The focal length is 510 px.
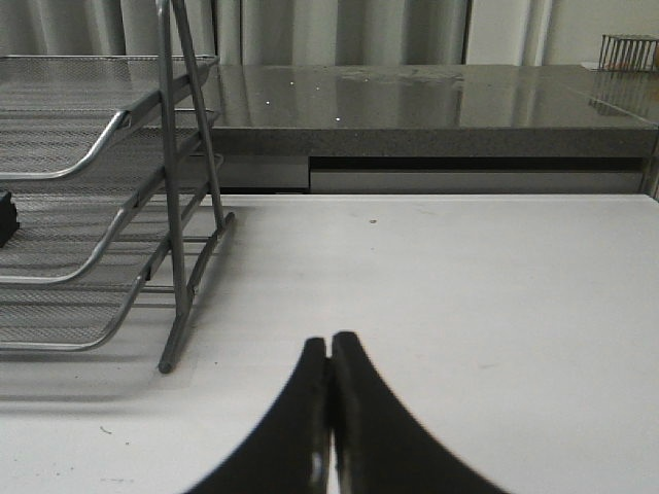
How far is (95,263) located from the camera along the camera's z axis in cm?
31.6

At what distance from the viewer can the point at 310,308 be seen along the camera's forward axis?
0.46m

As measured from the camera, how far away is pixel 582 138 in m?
0.66

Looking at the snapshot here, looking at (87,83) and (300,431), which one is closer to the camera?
(300,431)

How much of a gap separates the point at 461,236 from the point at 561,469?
0.32m

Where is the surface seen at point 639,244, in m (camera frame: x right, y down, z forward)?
(0.352, 0.011, 0.574)

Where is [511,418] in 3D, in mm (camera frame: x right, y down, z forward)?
(125, 124, 345)

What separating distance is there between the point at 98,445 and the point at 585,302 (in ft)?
1.36

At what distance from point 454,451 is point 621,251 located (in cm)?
35.9

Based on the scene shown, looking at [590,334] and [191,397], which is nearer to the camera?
[191,397]

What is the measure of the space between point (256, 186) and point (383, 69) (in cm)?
58.2

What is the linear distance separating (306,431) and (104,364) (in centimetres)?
36.6

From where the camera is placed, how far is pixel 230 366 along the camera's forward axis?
0.39 metres

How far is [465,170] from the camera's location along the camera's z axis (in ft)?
2.26

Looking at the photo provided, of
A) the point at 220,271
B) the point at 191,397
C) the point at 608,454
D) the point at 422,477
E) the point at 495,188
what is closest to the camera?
the point at 422,477

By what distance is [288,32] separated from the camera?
1.25 metres

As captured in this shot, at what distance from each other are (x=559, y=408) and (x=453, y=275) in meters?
0.18

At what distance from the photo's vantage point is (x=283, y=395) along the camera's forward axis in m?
0.09

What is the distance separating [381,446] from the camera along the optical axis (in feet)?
0.23

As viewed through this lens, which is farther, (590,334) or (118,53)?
(118,53)

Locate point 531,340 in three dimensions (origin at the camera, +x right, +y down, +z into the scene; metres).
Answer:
(0.169, 0.086, 0.420)

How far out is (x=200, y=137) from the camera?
505 mm

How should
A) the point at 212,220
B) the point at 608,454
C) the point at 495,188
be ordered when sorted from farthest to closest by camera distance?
the point at 495,188, the point at 212,220, the point at 608,454
